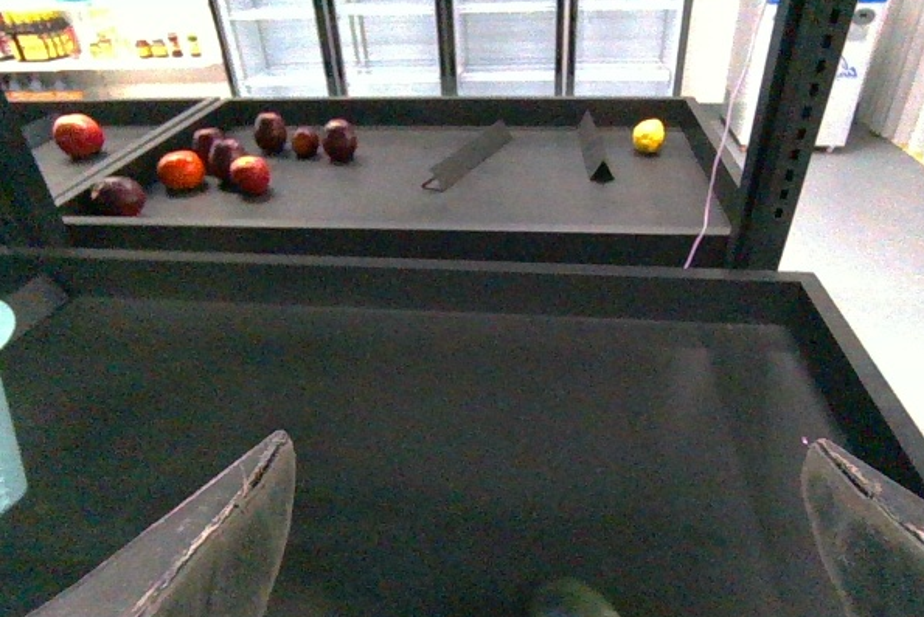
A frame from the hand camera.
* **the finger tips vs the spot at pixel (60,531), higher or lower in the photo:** higher
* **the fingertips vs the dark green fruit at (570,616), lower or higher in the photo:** higher
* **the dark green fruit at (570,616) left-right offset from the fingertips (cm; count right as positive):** 4.6
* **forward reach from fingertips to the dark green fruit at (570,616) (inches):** 8.2
